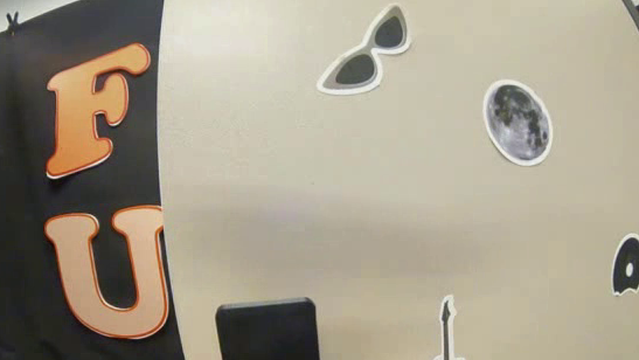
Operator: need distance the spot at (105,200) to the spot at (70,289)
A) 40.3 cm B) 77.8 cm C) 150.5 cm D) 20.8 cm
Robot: D
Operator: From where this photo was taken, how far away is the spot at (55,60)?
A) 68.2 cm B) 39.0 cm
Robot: A
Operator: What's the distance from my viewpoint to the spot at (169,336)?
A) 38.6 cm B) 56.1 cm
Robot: B
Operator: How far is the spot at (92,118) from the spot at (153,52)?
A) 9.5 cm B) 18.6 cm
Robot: B
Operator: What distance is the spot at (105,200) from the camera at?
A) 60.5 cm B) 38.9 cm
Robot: A
